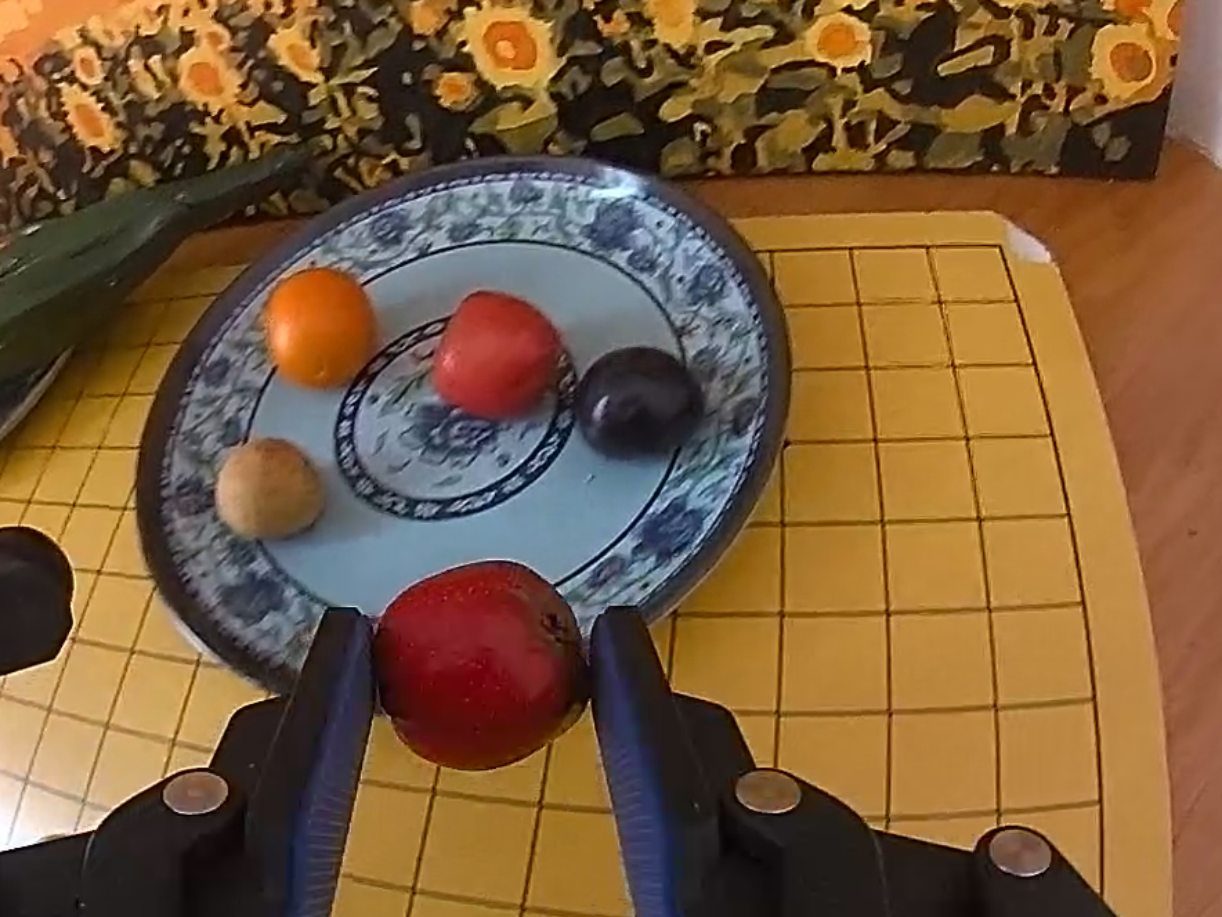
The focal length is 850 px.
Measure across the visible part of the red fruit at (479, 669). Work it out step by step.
Actual span ≈ 2.9 cm
Opposite edges: (455, 569), (504, 766)
Span in pixels = √((504 - 455)² + (766 - 569)²) = 203 px
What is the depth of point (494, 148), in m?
0.278
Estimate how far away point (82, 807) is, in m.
0.186
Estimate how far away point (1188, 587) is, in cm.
14.5
